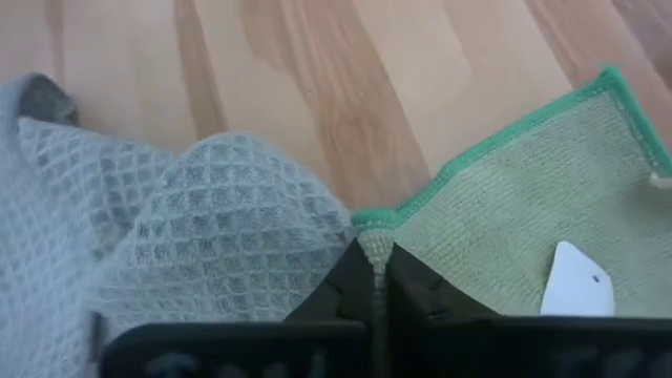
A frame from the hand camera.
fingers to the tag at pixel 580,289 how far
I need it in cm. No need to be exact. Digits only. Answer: 10
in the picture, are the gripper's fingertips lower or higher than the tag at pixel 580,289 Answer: higher
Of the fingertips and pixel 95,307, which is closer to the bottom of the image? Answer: pixel 95,307
